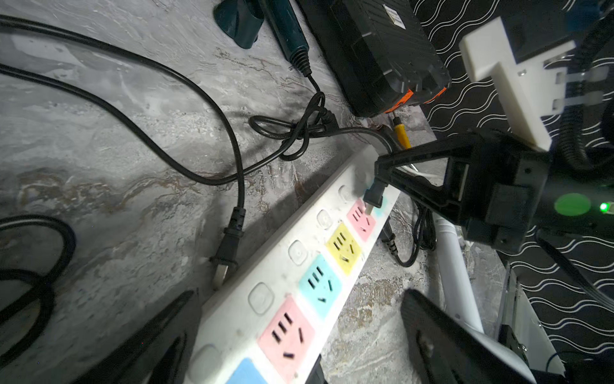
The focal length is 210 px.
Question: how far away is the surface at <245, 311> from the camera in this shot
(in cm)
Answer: It's roughly 12.8 cm from the lens.

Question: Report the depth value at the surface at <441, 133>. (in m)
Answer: The camera is 0.587 m from the surface at <441, 133>.

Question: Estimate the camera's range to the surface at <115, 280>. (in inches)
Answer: Depth: 5.0 in.

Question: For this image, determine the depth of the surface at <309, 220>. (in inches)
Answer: 7.2 in, roughly.

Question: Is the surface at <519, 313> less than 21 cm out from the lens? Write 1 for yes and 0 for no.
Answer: 0

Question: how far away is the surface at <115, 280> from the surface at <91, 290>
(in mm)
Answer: ~11 mm

